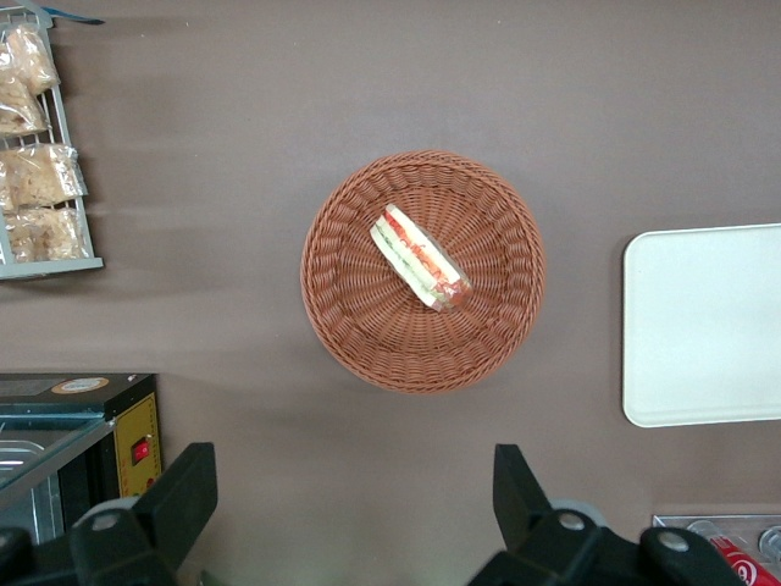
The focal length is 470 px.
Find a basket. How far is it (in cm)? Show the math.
Location: (342, 305)
Edge pixels: (300, 271), (544, 271)
Size in the image = 544 - 300 = 244 px
Physical size ≈ 29.2 cm
Distance = focal length · physical size / size in the image = 470 · 29.2 / 244 = 56.2 cm
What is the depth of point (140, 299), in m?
0.631
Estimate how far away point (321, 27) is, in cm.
58.0
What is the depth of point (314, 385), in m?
0.647
